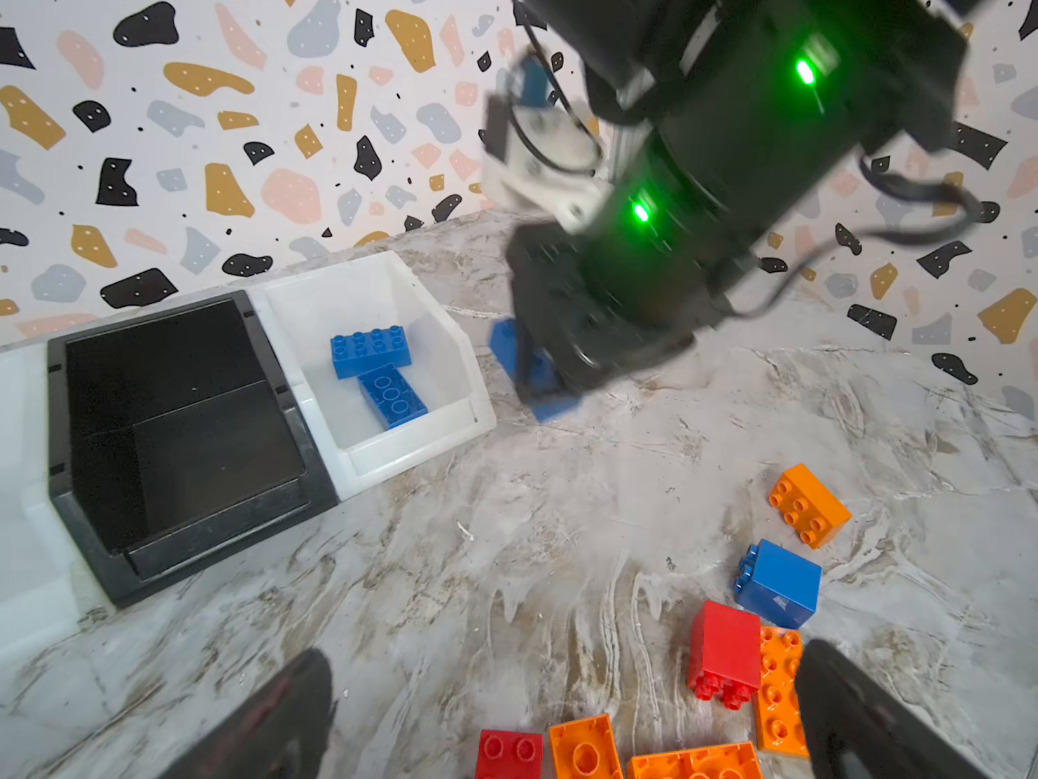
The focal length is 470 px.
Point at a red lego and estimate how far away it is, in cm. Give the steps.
Position in the image: (727, 632)
Edge pixels: (690, 652), (760, 658)
Apparent size = √((760 − 690)² + (658 − 652)²) = 70 px
True size ≈ 3.8 cm
Distance = focal length × true size ÷ apparent size = 470 × 3.8 ÷ 70 = 25.5 cm
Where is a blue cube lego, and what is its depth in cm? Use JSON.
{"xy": [778, 580], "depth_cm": 29.2}
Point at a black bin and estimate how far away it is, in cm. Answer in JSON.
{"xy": [185, 466], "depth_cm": 34.7}
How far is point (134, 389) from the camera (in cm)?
35.4
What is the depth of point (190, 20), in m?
0.402
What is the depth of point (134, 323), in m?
0.333
